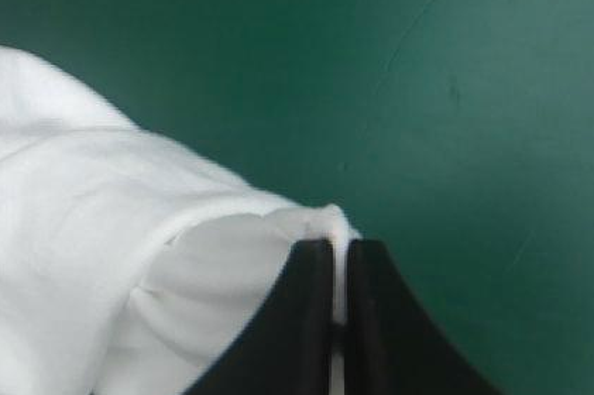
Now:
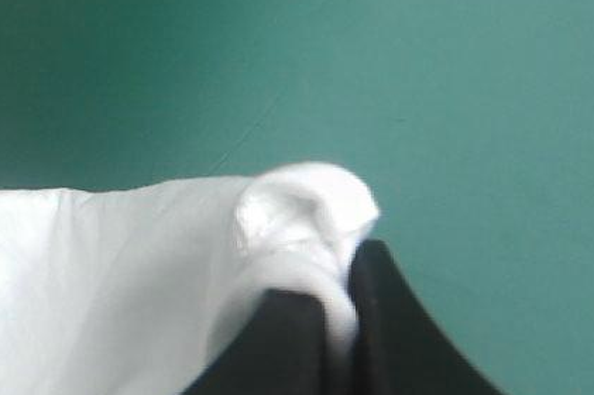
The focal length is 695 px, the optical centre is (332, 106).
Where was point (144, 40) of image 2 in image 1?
out of view
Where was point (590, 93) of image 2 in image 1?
out of view
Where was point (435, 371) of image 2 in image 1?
on the gripper
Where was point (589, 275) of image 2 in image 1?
out of view
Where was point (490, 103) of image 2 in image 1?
out of view
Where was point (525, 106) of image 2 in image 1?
out of view
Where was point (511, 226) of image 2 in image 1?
out of view
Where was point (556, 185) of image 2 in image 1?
out of view
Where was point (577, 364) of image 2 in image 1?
out of view
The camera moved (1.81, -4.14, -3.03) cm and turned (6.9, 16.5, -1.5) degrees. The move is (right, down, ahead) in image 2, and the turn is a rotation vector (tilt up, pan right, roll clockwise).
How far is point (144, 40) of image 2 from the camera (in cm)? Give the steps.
Same point in image 1: out of view, so can't triangulate
Depth: about 29.8 cm
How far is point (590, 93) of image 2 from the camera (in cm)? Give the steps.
Same point in image 1: out of view, so can't triangulate
Depth: about 29.4 cm
